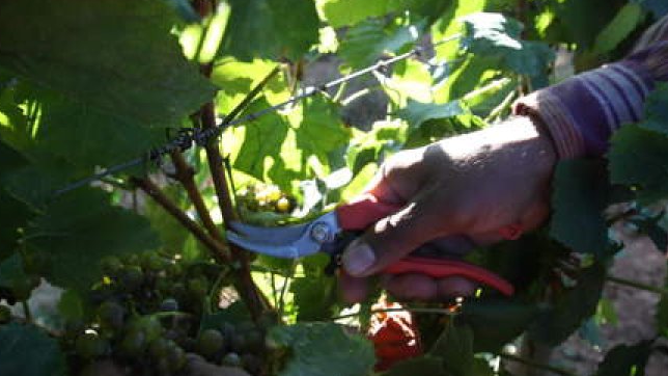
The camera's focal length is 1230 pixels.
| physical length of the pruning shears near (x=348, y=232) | 7.7 inches |
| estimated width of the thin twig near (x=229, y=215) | 0.4 inches |
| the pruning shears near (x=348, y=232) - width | 2.0 inches |
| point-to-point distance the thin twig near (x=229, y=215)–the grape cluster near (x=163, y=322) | 4.6 inches |
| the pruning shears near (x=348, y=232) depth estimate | 32.7 inches |
